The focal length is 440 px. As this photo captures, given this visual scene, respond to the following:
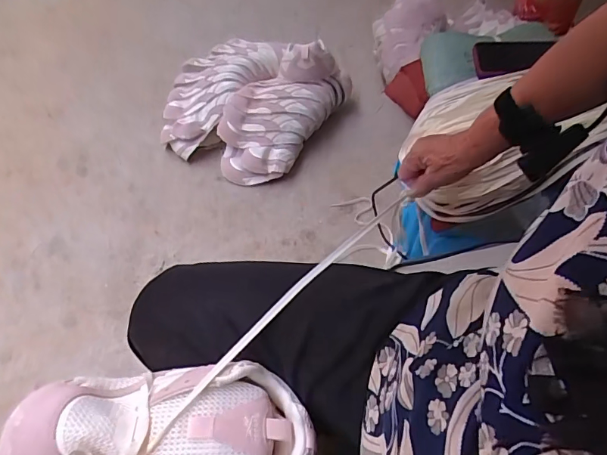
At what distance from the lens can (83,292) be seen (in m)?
0.896

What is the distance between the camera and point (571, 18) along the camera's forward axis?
3.868 ft

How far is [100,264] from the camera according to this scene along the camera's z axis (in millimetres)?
936

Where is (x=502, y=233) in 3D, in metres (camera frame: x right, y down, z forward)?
(0.356, 0.012, 0.793)

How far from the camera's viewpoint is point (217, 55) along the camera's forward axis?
1167 mm

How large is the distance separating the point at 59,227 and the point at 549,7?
4.293 feet

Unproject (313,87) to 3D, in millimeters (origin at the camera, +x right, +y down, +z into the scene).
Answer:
(25, -348, 1097)

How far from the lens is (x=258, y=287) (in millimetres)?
441

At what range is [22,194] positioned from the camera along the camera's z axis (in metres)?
1.040

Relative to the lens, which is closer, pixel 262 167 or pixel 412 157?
pixel 412 157

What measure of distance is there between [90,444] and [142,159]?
914 mm

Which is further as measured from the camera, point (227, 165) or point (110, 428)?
point (227, 165)

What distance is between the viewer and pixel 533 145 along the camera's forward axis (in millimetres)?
465

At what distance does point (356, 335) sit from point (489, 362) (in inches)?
6.12

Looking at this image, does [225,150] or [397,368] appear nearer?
[397,368]

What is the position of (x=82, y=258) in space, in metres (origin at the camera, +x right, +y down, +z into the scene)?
(-0.471, 0.065, 0.943)

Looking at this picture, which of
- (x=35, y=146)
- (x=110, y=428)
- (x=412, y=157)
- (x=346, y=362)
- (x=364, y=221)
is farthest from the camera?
(x=35, y=146)

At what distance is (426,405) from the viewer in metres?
0.297

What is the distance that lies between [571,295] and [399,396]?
0.483ft

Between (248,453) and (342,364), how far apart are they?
10.7 cm

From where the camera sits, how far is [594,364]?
0.198 metres

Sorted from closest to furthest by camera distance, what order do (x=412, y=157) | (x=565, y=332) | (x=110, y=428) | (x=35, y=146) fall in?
(x=565, y=332)
(x=110, y=428)
(x=412, y=157)
(x=35, y=146)

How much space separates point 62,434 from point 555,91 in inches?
20.23
